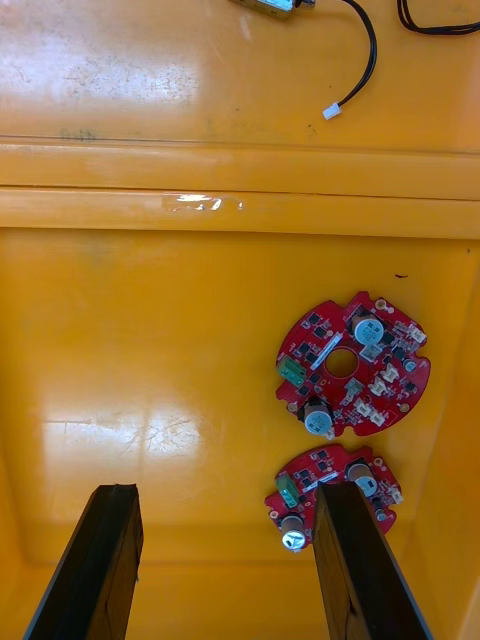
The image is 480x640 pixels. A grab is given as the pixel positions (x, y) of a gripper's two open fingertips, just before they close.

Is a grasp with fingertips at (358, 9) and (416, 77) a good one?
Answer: No

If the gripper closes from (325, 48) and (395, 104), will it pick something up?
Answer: Yes

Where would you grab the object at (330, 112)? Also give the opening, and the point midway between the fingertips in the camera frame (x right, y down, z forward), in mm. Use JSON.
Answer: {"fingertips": [[323, 56], [385, 116]], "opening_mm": 43, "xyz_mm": [62, -111, 194]}

